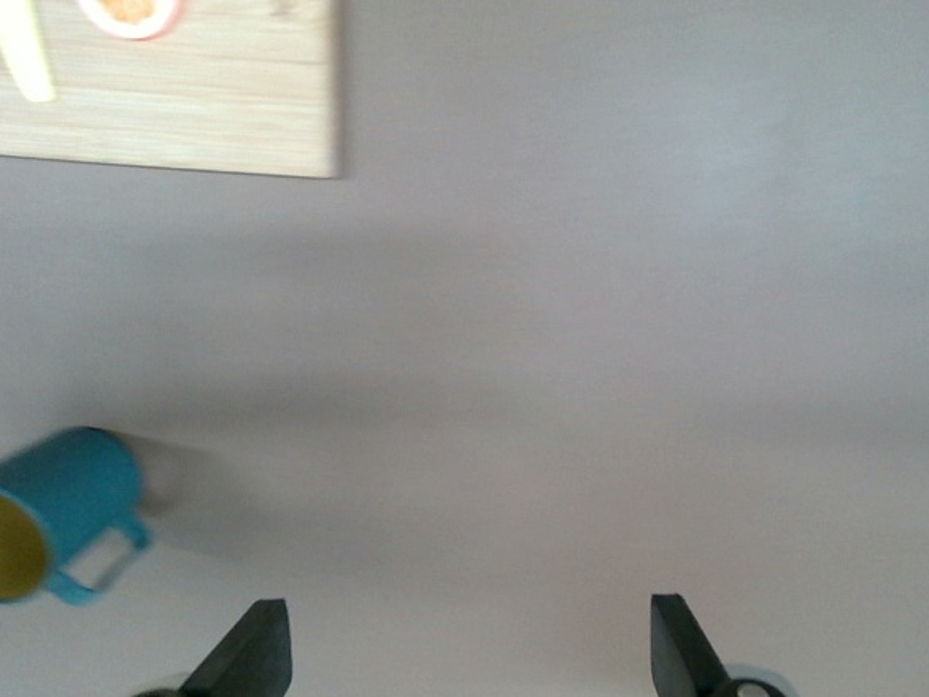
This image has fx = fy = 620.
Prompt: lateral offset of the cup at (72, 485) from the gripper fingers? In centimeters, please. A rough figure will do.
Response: Just about 26 cm to the left.

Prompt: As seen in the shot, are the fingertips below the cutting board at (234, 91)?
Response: Yes.

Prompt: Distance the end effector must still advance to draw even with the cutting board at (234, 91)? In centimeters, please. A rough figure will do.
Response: Close to 23 cm.

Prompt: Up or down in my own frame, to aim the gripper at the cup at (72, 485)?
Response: In the gripper frame, pointing straight at the cup at (72, 485) requires the gripper to move down.

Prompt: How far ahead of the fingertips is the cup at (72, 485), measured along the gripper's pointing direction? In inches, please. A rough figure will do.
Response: 9 in.

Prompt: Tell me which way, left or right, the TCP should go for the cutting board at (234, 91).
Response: The cutting board at (234, 91)? left.

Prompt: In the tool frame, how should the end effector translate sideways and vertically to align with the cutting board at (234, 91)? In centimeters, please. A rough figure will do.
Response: It's 15 cm to the left and 21 cm up.

